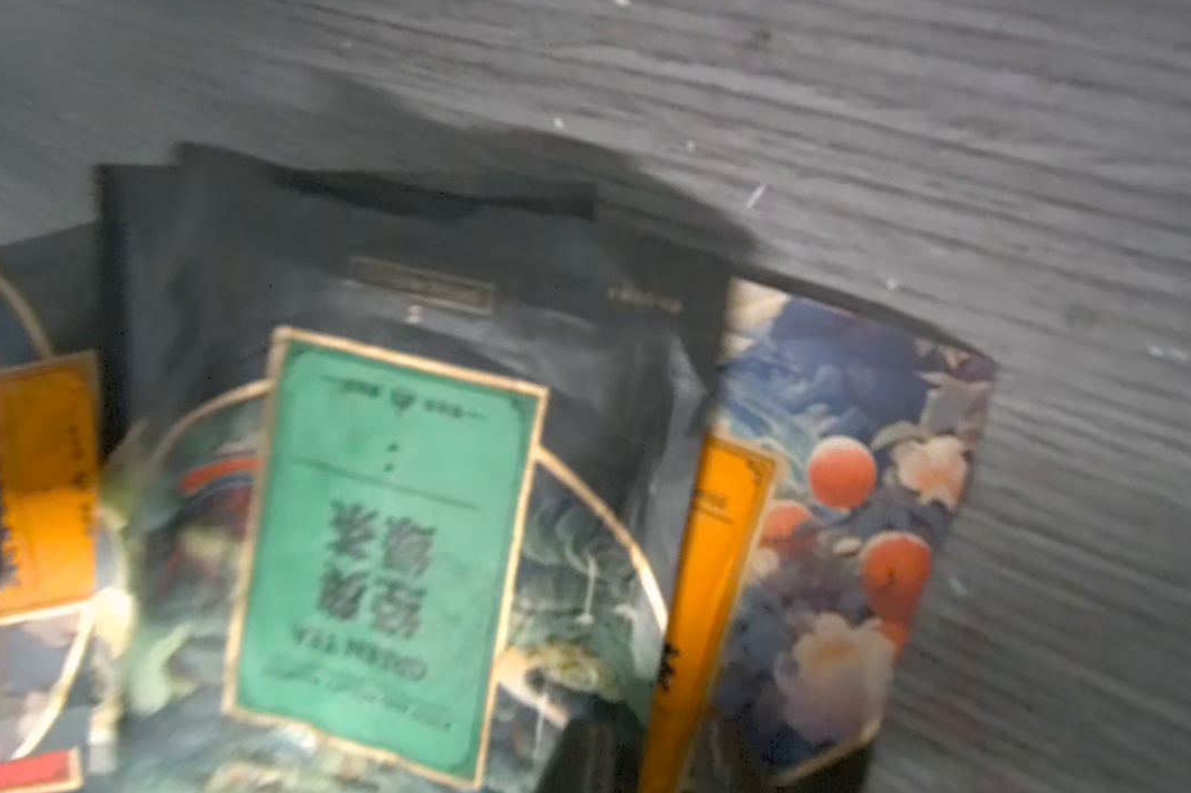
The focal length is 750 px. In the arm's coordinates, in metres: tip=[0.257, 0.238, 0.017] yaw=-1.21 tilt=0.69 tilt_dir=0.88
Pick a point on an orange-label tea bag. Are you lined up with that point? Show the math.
Orange-label tea bag: pixel (720, 534)
Spot straight below the gripper: (680, 753)
Gap right in the image ~ 0.008 m
Gap up in the image ~ 0.026 m
Image right, in the arm's axes = (cos(yaw), sin(yaw)) = (cos(-1.21), sin(-1.21)) = (0.353, -0.936)
Image up, in the arm's axes = (-sin(yaw), cos(yaw)) = (0.936, 0.353)
Move = gap right * image right + gap up * image up = 0.008 * (0.353, -0.936) + 0.026 * (0.936, 0.353) = (0.027, 0.002) m
Target = tip + move = (0.257, 0.238) + (0.027, 0.002) = (0.284, 0.240) m
Distance to move = sqrt(0.027**2 + 0.002**2) = 0.027 m
Lined up (within 0.02 m)? 0.027 >= 0.02, so no
